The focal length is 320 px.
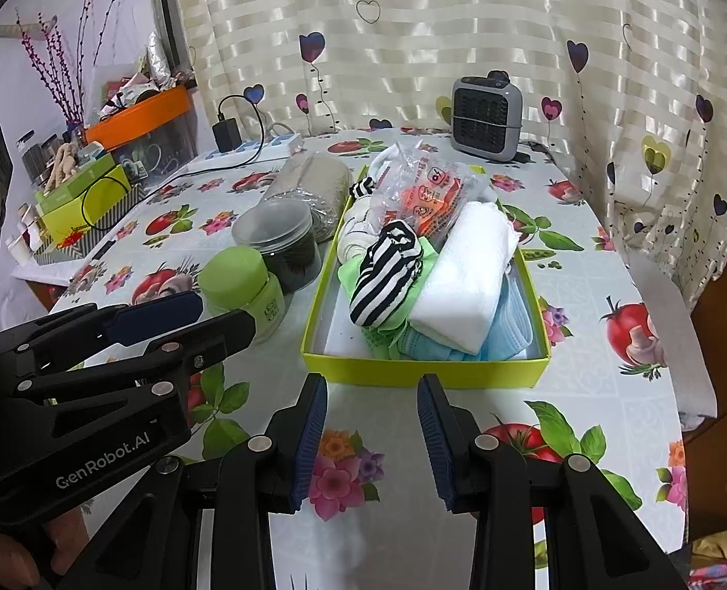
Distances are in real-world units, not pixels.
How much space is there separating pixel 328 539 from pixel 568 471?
5.24 inches

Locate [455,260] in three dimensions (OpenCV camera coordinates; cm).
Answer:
(5.8, -2.2, 19.3)

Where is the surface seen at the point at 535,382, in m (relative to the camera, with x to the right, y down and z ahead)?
(0.109, 0.055, 0.173)

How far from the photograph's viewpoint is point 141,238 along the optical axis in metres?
0.407

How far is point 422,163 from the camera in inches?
9.18

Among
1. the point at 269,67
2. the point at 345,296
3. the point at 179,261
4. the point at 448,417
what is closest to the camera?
the point at 448,417

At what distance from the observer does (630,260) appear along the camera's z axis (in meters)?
0.553

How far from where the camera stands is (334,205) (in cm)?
28.7

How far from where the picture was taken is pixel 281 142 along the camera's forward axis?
534 millimetres

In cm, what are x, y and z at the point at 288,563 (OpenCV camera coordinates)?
(-4.2, 14.5, 12.1)

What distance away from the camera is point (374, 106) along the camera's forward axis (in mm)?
558

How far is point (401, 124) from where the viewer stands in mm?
581

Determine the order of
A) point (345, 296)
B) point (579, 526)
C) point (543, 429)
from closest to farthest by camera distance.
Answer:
point (579, 526) < point (543, 429) < point (345, 296)

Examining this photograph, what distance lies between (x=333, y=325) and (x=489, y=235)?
0.128 metres

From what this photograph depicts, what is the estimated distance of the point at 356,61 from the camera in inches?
18.86

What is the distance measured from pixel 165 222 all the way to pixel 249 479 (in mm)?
489

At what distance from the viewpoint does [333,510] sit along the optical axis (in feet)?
0.471

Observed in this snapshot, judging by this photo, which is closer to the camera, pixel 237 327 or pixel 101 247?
pixel 237 327

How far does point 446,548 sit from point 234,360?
19.5cm

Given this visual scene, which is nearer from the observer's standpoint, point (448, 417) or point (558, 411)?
point (448, 417)

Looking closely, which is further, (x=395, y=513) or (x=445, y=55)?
(x=445, y=55)

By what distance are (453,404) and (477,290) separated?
7.2 cm

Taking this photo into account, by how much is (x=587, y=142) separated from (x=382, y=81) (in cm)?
40.8
